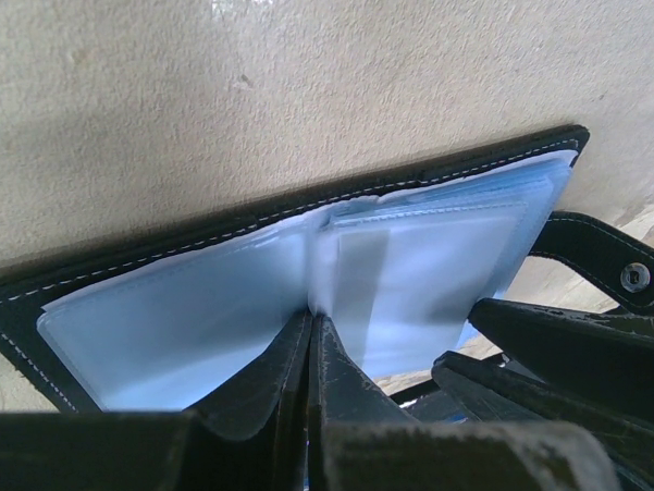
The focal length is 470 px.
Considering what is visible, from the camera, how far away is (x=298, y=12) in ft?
0.26

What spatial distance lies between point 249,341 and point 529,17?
10.8 centimetres

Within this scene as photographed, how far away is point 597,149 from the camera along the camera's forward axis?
0.15 metres

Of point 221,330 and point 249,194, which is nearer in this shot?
point 249,194

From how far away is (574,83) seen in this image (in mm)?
121

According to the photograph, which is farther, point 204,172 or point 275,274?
point 275,274

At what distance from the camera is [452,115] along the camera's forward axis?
4.41 inches

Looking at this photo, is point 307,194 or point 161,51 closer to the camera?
point 161,51

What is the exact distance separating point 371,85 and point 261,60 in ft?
0.08

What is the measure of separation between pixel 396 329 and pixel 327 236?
2.19 inches

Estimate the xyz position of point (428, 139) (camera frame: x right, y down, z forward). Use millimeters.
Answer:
(25, -26, 114)

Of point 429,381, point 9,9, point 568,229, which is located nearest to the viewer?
point 9,9

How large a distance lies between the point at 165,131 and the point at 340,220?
0.05 meters

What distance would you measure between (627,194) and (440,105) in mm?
122

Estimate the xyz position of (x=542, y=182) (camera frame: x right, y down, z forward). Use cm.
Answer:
(6.2, -1.8, 13.3)

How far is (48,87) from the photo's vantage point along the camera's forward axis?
7.2cm

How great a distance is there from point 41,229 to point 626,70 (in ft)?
0.49

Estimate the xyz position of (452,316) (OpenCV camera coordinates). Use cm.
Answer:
(4.4, 2.5, 16.2)

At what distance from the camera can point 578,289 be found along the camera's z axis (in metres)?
0.24

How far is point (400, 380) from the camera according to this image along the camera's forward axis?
23.4 centimetres

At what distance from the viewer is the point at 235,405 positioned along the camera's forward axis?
77 millimetres

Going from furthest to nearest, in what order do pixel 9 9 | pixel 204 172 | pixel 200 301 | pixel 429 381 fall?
1. pixel 429 381
2. pixel 200 301
3. pixel 204 172
4. pixel 9 9

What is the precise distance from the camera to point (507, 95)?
0.11 metres
